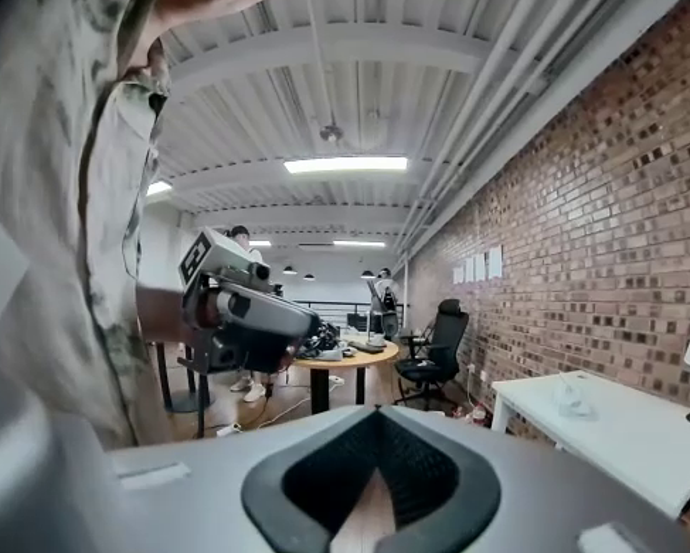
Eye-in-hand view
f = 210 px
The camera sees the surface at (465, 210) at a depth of 236.9cm.
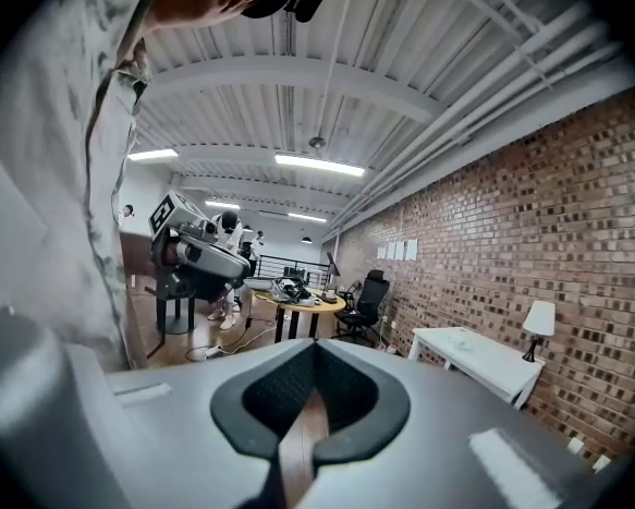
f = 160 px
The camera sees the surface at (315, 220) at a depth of 512.6cm.
